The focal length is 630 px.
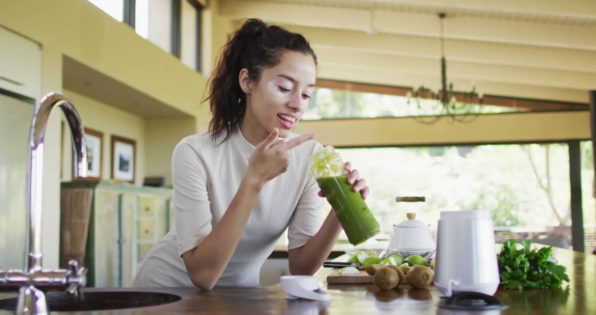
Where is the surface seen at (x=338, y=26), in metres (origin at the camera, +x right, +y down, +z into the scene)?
(0.46, -1.49, 7.16)

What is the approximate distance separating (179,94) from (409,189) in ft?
14.5

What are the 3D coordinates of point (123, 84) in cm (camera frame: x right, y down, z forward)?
(-151, -63, 545)

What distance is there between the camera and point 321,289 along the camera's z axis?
1390 mm

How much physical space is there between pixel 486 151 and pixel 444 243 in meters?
8.81

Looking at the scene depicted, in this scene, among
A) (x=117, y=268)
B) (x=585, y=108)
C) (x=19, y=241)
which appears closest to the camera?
(x=19, y=241)

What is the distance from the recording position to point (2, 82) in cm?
385

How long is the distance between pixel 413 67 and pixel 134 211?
4.55m

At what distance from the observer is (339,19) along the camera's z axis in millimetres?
7102

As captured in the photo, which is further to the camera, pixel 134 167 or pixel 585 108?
pixel 585 108

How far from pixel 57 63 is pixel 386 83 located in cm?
650

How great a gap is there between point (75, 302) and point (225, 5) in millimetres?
6750

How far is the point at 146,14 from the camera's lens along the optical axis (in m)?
6.14

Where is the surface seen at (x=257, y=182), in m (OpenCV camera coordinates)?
(-0.09, 0.06, 1.44)

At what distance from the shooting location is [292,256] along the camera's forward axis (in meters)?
1.79

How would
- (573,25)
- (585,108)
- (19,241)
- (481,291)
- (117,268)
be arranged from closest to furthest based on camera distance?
1. (481,291)
2. (19,241)
3. (117,268)
4. (573,25)
5. (585,108)

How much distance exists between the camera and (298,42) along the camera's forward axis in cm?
172

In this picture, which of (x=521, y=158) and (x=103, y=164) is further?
(x=521, y=158)

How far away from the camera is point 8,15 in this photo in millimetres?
3826

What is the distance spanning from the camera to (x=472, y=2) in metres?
5.66

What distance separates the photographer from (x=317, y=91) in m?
10.4

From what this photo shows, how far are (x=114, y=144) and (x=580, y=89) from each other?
635 cm

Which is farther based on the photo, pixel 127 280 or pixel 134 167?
pixel 134 167
